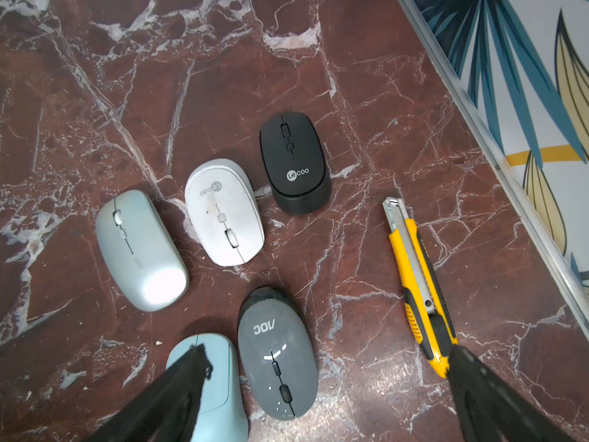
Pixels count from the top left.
What distance separates the yellow-black utility knife at (418, 283) from the camera?
~22.8 centimeters

Test item: indicate whether the yellow-black utility knife at (418, 283) is located left or right of the gripper.
right

